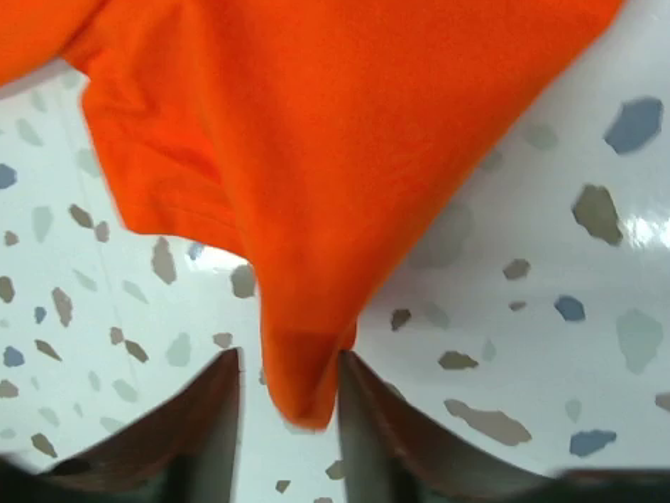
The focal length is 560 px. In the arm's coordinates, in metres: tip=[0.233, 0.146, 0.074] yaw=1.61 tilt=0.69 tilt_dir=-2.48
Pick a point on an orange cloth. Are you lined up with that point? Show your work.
Orange cloth: at (291, 103)
Where the gripper would land if it went straight down: (301, 350)
Error right in the image ~ -0.013 m
Error up in the image ~ 0.066 m
Image right, in the arm's axes = (cos(yaw), sin(yaw)) = (cos(1.61), sin(1.61)) = (-0.039, 0.999)
Image up, in the arm's axes = (-sin(yaw), cos(yaw)) = (-0.999, -0.039)
Move = error right * image right + error up * image up = -0.013 * (-0.039, 0.999) + 0.066 * (-0.999, -0.039) = (-0.065, -0.016) m
Target = tip + move = (0.233, 0.146) + (-0.065, -0.016) = (0.168, 0.130) m
Length of the move = sqrt((-0.065)**2 + (-0.016)**2) = 0.067 m
Lined up (within 0.02 m)? 0.067 >= 0.02, so no
